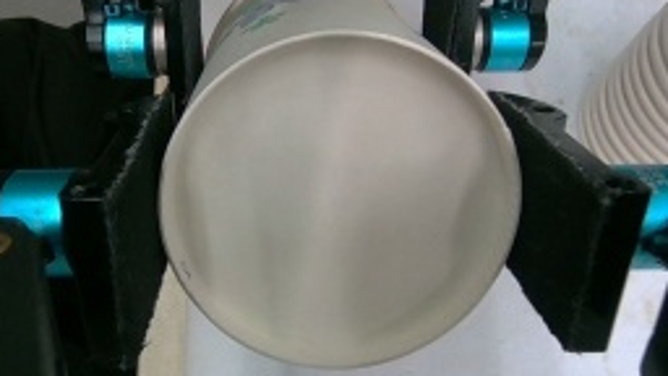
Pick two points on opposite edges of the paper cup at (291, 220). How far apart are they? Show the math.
True size ≈ 5.4 cm
Edges: (205, 313), (444, 58)
Size in pixels = √((444 - 205)² + (313 - 58)²) = 349 px
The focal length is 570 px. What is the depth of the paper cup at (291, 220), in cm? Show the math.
Depth = focal length · true size / size in pixels = 570 · 5.4 / 349 = 8.8 cm
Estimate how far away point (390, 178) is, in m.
0.083
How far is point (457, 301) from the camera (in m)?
0.090
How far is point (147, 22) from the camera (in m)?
0.121
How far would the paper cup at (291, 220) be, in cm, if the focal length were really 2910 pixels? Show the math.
Depth = focal length · true size / size in pixels = 2910 · 5.4 / 349 = 45.0 cm
